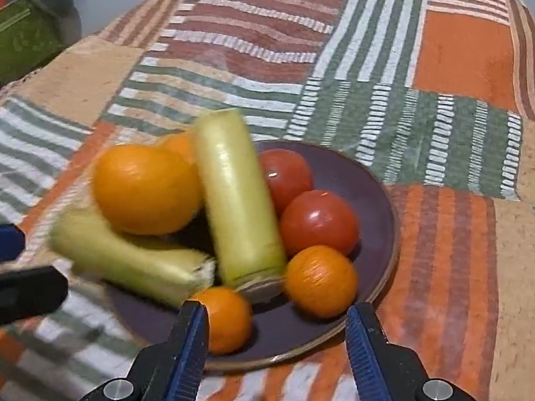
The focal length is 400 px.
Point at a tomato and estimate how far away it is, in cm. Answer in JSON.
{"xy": [316, 218], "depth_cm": 22.1}
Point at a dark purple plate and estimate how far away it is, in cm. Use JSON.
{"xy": [284, 332], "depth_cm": 20.3}
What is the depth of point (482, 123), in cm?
33.1
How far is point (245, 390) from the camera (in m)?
0.186
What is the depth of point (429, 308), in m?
0.209
